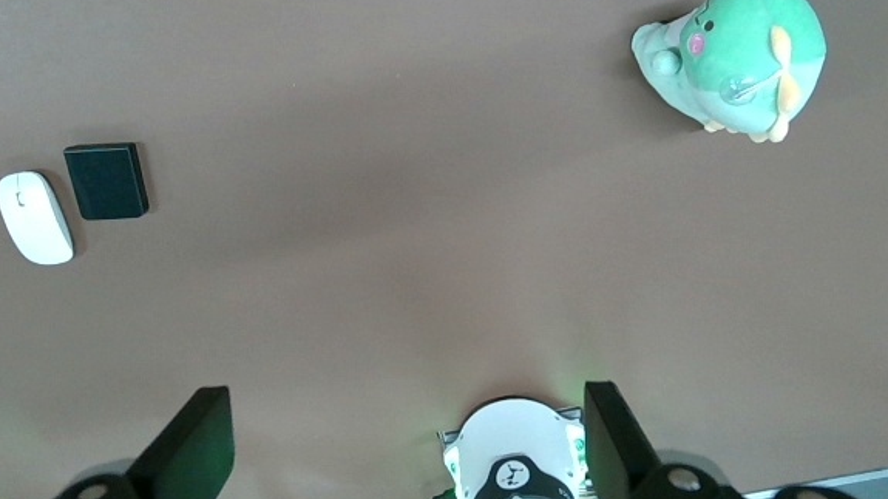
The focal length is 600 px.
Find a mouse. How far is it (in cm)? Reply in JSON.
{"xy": [34, 215], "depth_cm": 66.1}
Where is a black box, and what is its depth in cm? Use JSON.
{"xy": [105, 183], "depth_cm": 65.1}
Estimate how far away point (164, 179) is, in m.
0.666
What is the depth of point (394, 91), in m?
0.632
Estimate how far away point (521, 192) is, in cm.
66.9
